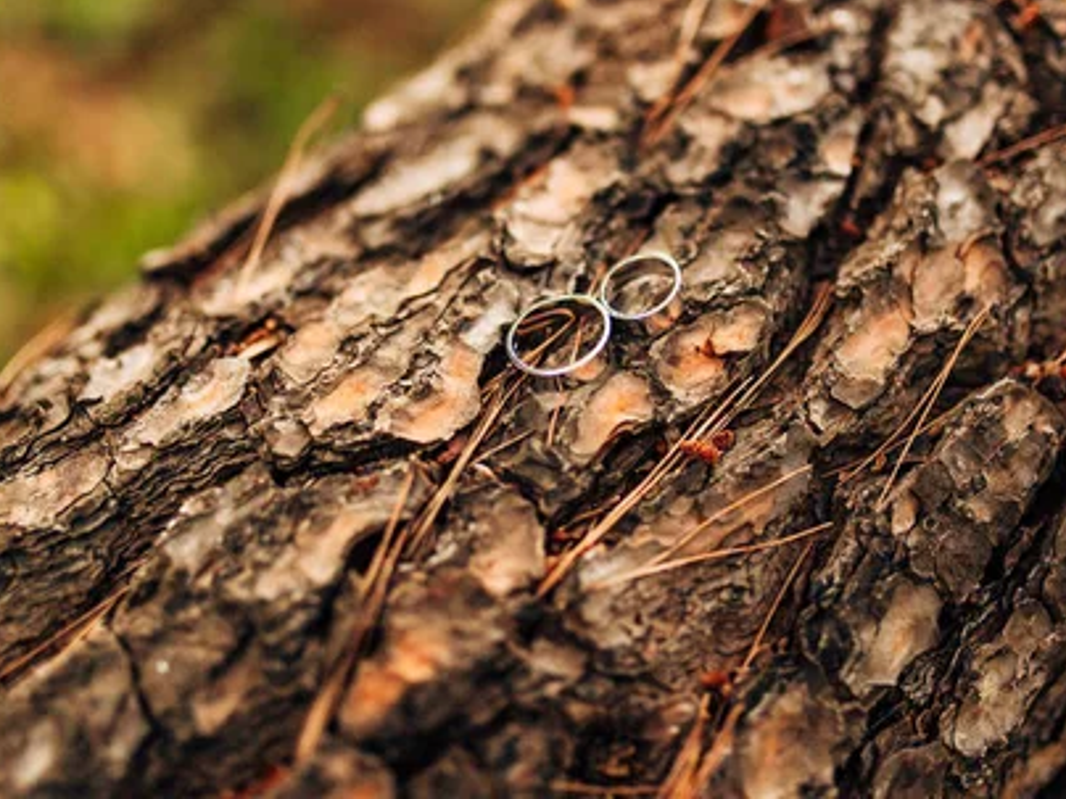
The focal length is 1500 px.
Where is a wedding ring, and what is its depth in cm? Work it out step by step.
Location: (560, 304)
Opposite edges: (510, 357), (608, 309)
Apparent span = √((608 − 510)² + (357 − 309)²) = 109 px
True span ≈ 2.1 cm
Distance from the camera = focal length × true span ÷ apparent span = 1500 × 2.1 ÷ 109 = 28.9 cm
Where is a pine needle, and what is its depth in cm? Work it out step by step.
Location: (695, 433)
Opposite edges: (539, 594), (832, 299)
Apparent span = √((832 − 539)² + (594 − 299)²) = 416 px
True span ≈ 7.8 cm
Distance from the camera = focal length × true span ÷ apparent span = 1500 × 7.8 ÷ 416 = 28.1 cm
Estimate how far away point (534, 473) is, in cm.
27.2
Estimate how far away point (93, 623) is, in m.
0.26
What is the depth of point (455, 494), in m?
0.27
